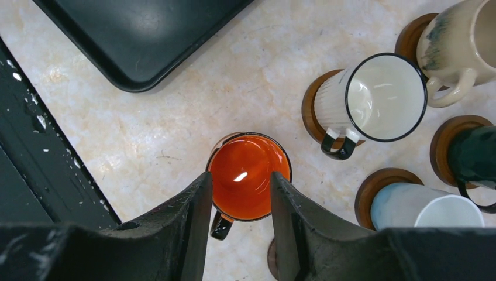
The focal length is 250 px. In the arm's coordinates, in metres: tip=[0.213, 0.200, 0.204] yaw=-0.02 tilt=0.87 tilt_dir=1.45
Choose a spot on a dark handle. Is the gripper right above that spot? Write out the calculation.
Dark handle: at (223, 222)
Spot straight below the gripper: (227, 157)
Offset right in the picture ≈ -0.007 m
Offset up in the picture ≈ -0.065 m
Picture right, in the arm's axes = (cos(yaw), sin(yaw)) = (cos(-0.02), sin(-0.02)) = (1.000, -0.020)
Picture up, in the arm's axes = (-sin(yaw), cos(yaw)) = (0.020, 1.000)
Move = offset right · picture right + offset up · picture up = -0.007 · (1.000, -0.020) + (-0.065) · (0.020, 1.000) = (-0.008, -0.065) m
Goal = tip + move = (0.213, 0.200) + (-0.008, -0.065) = (0.205, 0.135) m
Distance to move = √((-0.008)² + (-0.065)²) = 0.065 m
Lined up (within 0.02 m)? 0.065 ≥ 0.02, so no
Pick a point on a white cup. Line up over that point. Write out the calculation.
White cup: at (410, 205)
Spot straight below the gripper: (227, 157)
Offset right in the picture ≈ 0.206 m
Offset up in the picture ≈ -0.053 m
Picture right, in the arm's axes = (cos(yaw), sin(yaw)) = (cos(-0.02), sin(-0.02)) = (1.000, -0.020)
Picture up, in the arm's axes = (-sin(yaw), cos(yaw)) = (0.020, 1.000)
Move = offset right · picture right + offset up · picture up = 0.206 · (1.000, -0.020) + (-0.053) · (0.020, 1.000) = (0.205, -0.057) m
Goal = tip + move = (0.213, 0.200) + (0.205, -0.057) = (0.418, 0.143) m
Distance to move = √(0.205² + (-0.057)²) = 0.213 m
Lined up before moving (within 0.02 m)? 0.213 ≥ 0.02, so no
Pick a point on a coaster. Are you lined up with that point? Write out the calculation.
Coaster: at (388, 175)
Spot straight below the gripper: (227, 157)
Offset right in the picture ≈ 0.228 m
Offset up in the picture ≈ -0.028 m
Picture right, in the arm's axes = (cos(yaw), sin(yaw)) = (cos(-0.02), sin(-0.02)) = (1.000, -0.020)
Picture up, in the arm's axes = (-sin(yaw), cos(yaw)) = (0.020, 1.000)
Move = offset right · picture right + offset up · picture up = 0.228 · (1.000, -0.020) + (-0.028) · (0.020, 1.000) = (0.227, -0.033) m
Goal = tip + move = (0.213, 0.200) + (0.227, -0.033) = (0.440, 0.167) m
Distance to move = √(0.227² + (-0.033)²) = 0.229 m
Lined up (within 0.02 m)? 0.229 ≥ 0.02, so no
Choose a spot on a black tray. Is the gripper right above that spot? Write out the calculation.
Black tray: at (137, 36)
Spot straight below the gripper: (227, 157)
Offset right in the picture ≈ -0.115 m
Offset up in the picture ≈ 0.153 m
Picture right, in the arm's axes = (cos(yaw), sin(yaw)) = (cos(-0.02), sin(-0.02)) = (1.000, -0.020)
Picture up, in the arm's axes = (-sin(yaw), cos(yaw)) = (0.020, 1.000)
Move = offset right · picture right + offset up · picture up = -0.115 · (1.000, -0.020) + 0.153 · (0.020, 1.000) = (-0.112, 0.155) m
Goal = tip + move = (0.213, 0.200) + (-0.112, 0.155) = (0.101, 0.355) m
Distance to move = √((-0.112)² + 0.155²) = 0.191 m
Lined up (within 0.02 m)? 0.191 ≥ 0.02, so no
